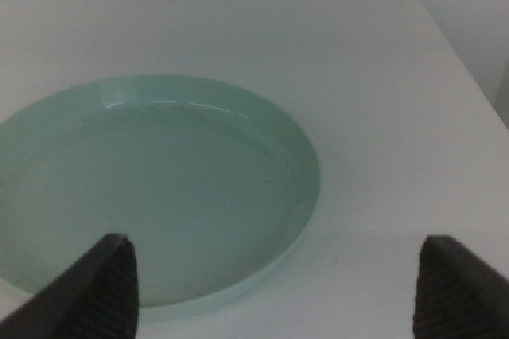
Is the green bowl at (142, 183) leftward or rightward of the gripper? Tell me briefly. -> Easy: left.
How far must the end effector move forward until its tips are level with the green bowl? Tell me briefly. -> About 20.5 cm.
